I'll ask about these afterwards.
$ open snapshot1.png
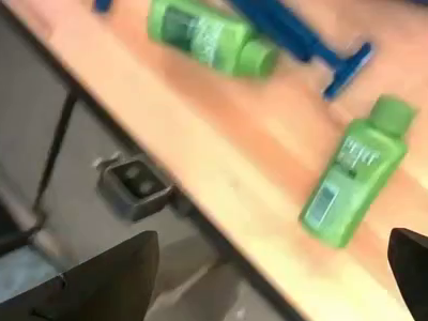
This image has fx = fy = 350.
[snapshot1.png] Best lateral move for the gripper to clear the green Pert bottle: left.
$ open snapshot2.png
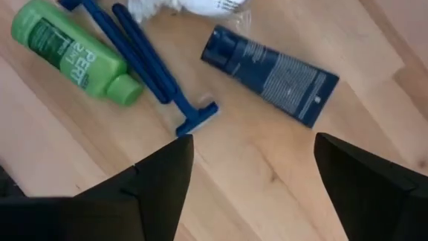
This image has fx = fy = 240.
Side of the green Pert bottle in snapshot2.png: left.
